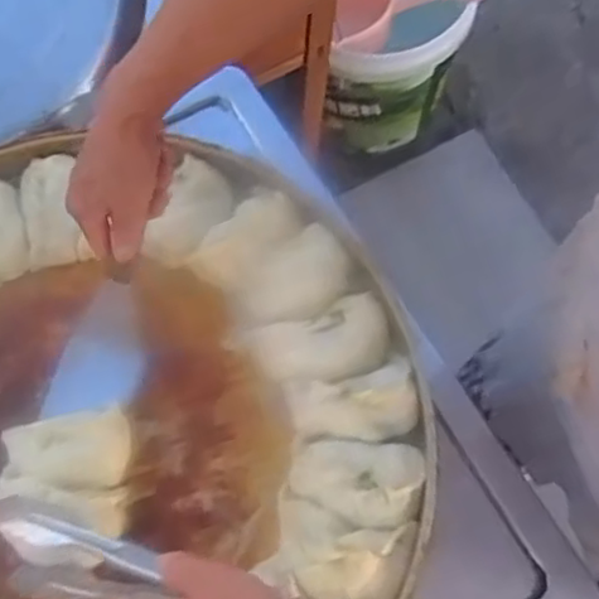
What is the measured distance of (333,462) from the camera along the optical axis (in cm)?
64.5

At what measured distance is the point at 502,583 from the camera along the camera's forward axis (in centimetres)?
69.0

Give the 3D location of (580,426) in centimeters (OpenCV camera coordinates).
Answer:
(22.5, 10.4, 69.9)

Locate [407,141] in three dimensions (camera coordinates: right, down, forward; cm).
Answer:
(19.2, -29.1, 152.7)

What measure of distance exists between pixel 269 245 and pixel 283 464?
18.6cm

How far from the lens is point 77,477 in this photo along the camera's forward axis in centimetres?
62.1

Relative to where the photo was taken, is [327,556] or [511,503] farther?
[511,503]

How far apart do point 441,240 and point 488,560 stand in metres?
0.968

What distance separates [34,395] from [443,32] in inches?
34.38

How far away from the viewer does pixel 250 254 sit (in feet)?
2.269

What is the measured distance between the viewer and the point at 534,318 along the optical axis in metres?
0.820

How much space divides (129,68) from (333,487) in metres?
0.349

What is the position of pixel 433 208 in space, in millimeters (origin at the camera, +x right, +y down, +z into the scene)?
(248, -175, 1598)

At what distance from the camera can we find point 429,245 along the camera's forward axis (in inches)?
62.89

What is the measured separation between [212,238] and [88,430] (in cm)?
19.5

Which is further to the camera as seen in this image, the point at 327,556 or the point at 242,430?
the point at 242,430

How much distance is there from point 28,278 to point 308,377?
27.4 cm

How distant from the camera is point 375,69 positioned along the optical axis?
4.179ft

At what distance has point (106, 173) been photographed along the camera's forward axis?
55.9cm

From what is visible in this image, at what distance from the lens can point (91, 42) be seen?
2.778 ft
